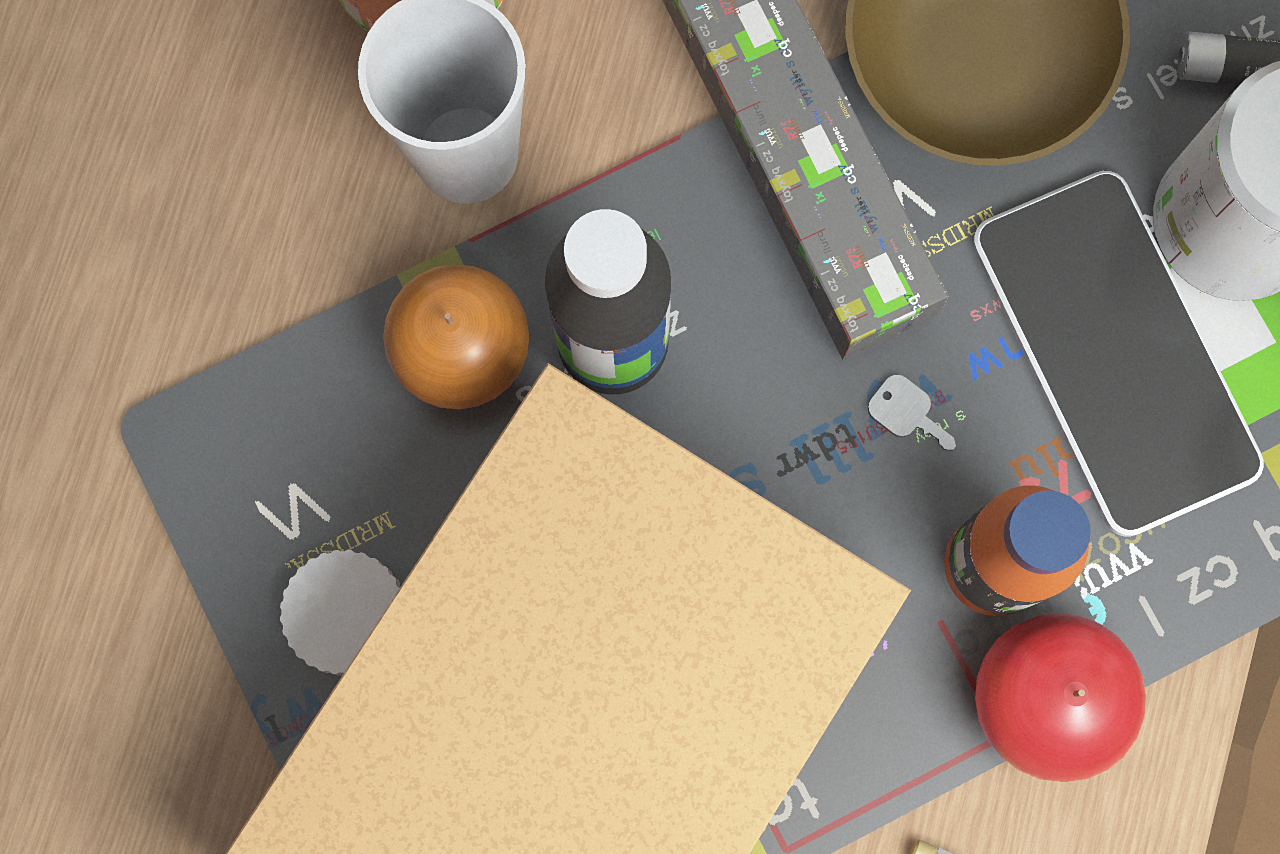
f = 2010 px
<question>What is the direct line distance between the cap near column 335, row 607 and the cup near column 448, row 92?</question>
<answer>About 229 millimetres.</answer>
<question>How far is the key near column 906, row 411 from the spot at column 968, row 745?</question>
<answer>Just about 145 millimetres.</answer>
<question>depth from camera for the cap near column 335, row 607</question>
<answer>I'd estimate 845 millimetres.</answer>
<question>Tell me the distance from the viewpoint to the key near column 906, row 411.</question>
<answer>The camera is 870 millimetres from the key near column 906, row 411.</answer>
